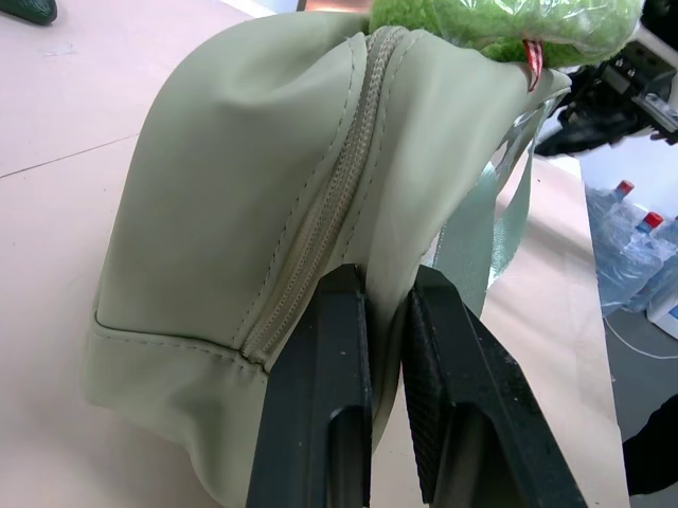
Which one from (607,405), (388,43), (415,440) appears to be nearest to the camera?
(415,440)

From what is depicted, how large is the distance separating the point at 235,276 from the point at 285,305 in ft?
0.047

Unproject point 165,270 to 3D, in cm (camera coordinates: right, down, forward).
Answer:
(-4.3, 0.3, 10.2)

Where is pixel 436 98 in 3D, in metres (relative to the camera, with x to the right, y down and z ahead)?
(0.021, -0.034, 0.090)

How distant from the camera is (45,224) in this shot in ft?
0.722

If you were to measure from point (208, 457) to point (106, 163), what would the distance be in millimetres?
225

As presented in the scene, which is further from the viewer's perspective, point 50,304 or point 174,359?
point 50,304

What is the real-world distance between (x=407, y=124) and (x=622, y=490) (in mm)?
243

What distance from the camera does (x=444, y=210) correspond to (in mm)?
82

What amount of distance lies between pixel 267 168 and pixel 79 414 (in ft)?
0.430

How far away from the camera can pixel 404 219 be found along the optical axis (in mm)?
82

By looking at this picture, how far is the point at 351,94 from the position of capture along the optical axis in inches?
3.61

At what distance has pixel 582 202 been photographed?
532 mm

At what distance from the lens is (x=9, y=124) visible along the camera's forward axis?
0.272 m

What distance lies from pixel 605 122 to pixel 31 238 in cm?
34.2

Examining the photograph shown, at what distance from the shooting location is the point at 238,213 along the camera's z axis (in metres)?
0.098

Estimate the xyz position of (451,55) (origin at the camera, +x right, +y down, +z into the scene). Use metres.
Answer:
(0.026, -0.046, 0.095)

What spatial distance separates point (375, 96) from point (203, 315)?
6.8 cm

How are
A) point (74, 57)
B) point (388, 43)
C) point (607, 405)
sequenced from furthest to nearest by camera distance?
point (74, 57)
point (607, 405)
point (388, 43)

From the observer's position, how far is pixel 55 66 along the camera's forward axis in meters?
0.347

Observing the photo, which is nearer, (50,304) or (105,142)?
(50,304)

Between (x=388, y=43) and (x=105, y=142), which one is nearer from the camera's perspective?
(x=388, y=43)

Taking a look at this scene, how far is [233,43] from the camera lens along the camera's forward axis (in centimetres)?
9.6
